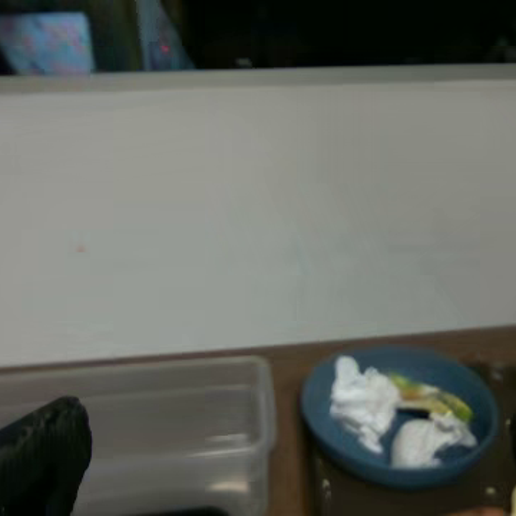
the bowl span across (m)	0.194
